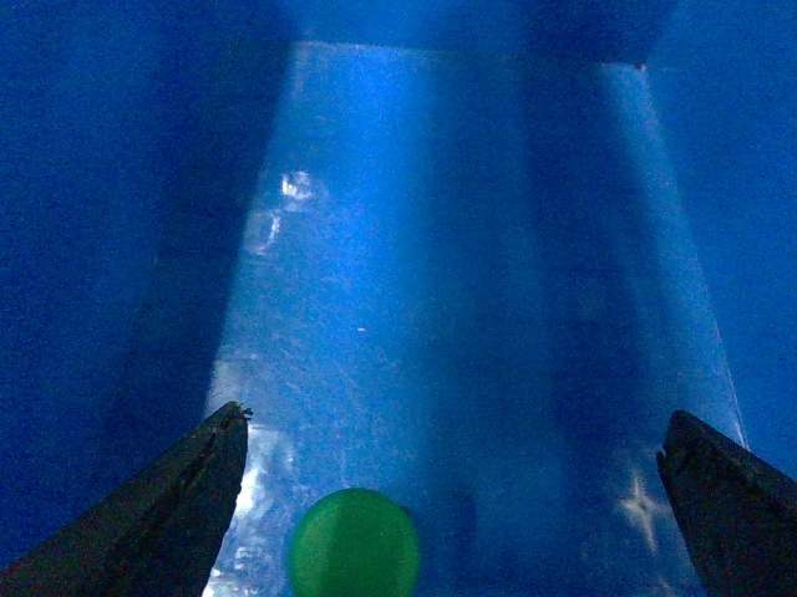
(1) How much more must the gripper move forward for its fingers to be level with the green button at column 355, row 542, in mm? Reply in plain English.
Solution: The approach depth from the fingertips to the green button at column 355, row 542 is about 10 millimetres.
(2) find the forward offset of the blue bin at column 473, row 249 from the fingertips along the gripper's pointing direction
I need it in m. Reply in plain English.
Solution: The fingertips would come level with the blue bin at column 473, row 249 after a forward move of 0.199 metres.
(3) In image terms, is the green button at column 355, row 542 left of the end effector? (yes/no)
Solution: yes
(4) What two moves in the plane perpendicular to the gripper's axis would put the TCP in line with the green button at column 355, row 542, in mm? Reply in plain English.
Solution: The in-plane displacement from the gripper axis to the green button at column 355, row 542 amounts to 24 millimetres left and 55 millimetres down.
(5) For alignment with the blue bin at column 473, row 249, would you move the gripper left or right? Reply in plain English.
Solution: The blue bin at column 473, row 249 is positioned to the gripper's right.
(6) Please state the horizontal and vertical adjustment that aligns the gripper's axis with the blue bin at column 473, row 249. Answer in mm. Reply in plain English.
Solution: To center the blue bin at column 473, row 249 on the tool axis, the gripper moves 27 millimetres right and 49 millimetres down.
